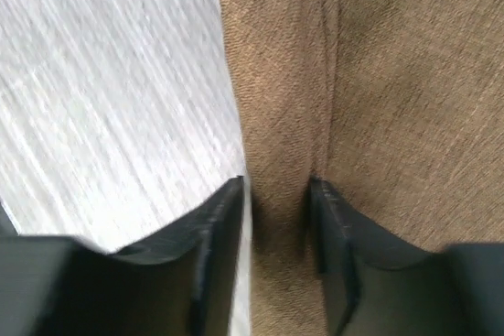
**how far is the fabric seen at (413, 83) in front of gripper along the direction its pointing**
approx. 27 mm

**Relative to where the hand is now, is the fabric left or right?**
right

